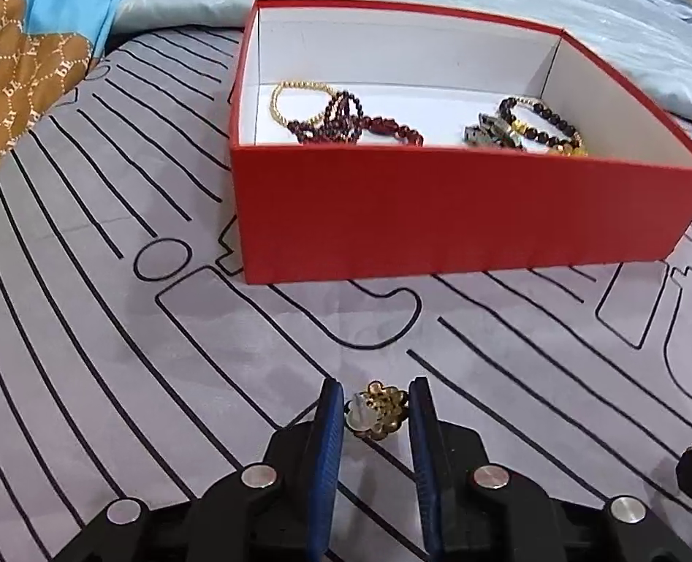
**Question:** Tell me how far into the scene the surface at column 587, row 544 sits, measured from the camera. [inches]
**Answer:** The surface at column 587, row 544 sits about 2.4 inches away.

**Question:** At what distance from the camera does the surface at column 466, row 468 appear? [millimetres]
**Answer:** About 82 millimetres from the camera.

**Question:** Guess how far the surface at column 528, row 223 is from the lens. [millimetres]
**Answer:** The camera is 171 millimetres from the surface at column 528, row 223.

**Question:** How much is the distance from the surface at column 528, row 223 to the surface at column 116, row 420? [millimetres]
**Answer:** It's about 174 millimetres.

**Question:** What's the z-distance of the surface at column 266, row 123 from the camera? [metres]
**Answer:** Around 0.256 metres.

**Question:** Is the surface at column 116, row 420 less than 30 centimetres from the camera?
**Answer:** Yep.

